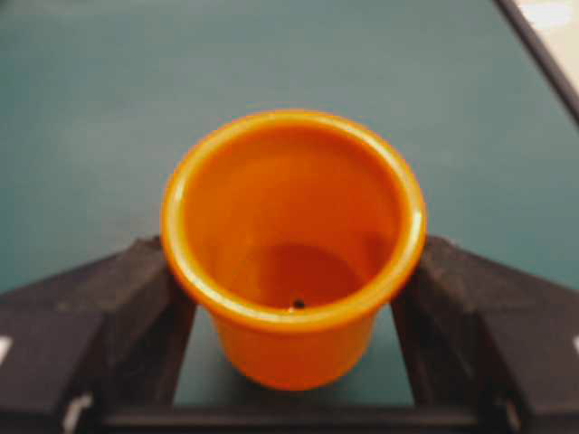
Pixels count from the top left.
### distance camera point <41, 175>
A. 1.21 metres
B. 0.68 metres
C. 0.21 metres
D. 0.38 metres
C.

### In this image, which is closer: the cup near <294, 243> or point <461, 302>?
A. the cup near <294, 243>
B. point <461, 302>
B.

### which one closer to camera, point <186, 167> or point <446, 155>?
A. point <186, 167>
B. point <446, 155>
A.

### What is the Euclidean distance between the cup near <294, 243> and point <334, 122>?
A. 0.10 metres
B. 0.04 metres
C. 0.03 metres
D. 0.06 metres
B.

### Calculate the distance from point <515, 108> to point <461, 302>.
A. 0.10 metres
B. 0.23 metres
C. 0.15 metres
C.

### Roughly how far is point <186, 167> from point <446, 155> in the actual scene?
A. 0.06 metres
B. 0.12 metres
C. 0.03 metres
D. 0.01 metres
B.

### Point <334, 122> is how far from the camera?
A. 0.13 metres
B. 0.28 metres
A.

